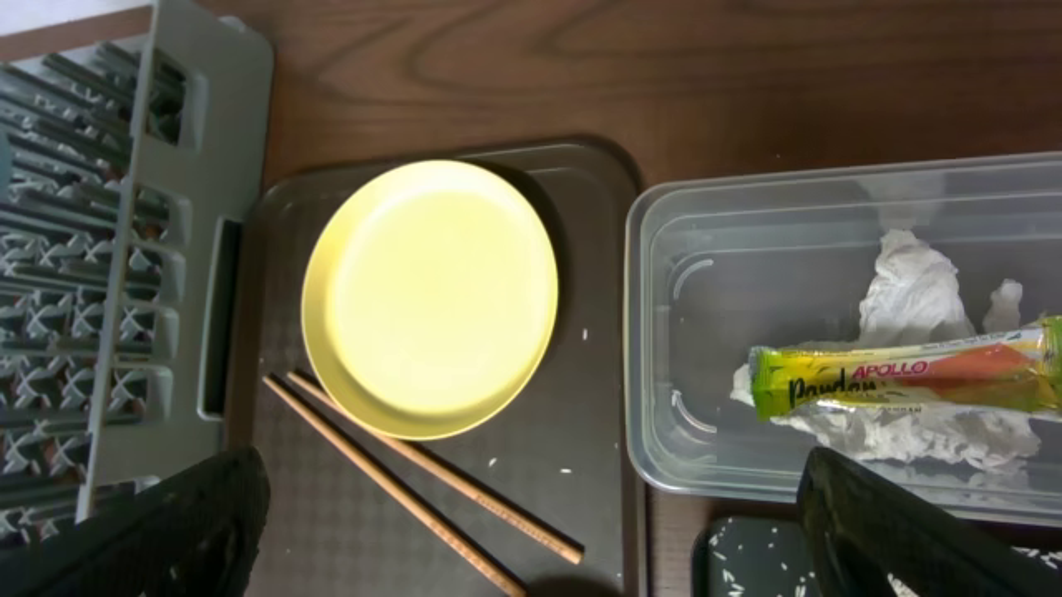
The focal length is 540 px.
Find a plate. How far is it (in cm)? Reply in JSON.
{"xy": [428, 287], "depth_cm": 37.6}
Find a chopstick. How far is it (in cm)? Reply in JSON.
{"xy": [389, 483], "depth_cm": 36.0}
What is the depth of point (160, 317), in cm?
36.3
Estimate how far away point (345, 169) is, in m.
0.412
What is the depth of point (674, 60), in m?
0.355
